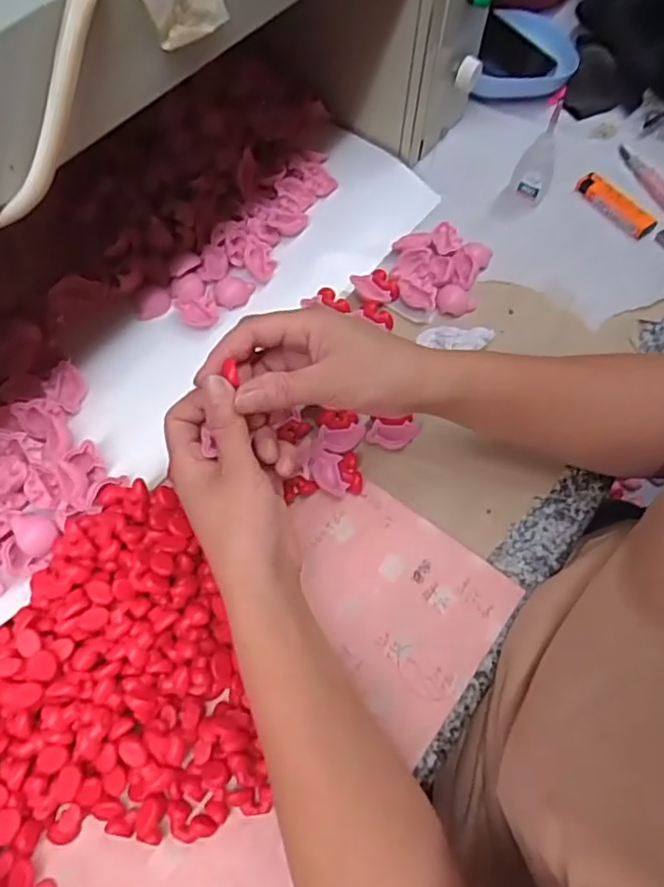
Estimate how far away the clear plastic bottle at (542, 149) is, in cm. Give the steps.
Endpoints: (565, 87), (514, 191)
Actual size ≈ 10.2 cm
Apparent size = √((565 - 514)² + (191 - 87)²) = 116 px
Focal length ≈ 600 px
Depth = focal length × actual size / apparent size = 600 × 10.2 / 116 = 52.8 cm
